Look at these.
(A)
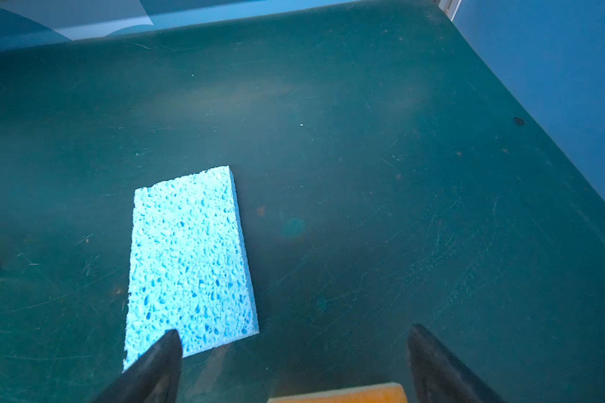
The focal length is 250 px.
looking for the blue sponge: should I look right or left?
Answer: Left.
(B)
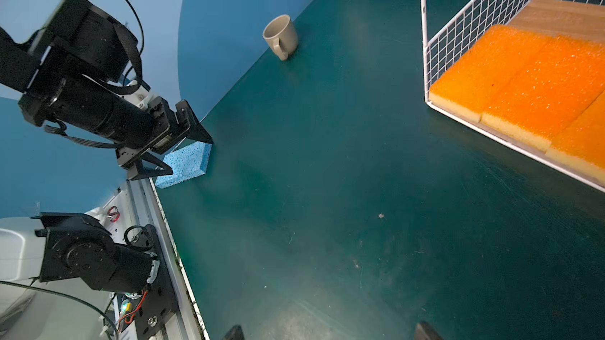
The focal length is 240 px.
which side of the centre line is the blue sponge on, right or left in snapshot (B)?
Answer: Left.
